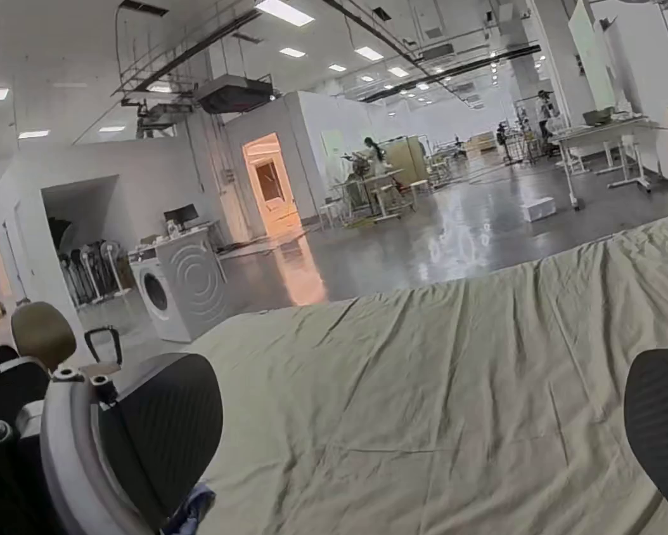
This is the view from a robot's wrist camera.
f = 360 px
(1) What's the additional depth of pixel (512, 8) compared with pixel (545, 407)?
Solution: roughly 4.9 meters
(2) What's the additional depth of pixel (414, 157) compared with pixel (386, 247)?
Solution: roughly 2.7 meters
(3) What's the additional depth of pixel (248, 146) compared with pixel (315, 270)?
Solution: roughly 3.6 meters
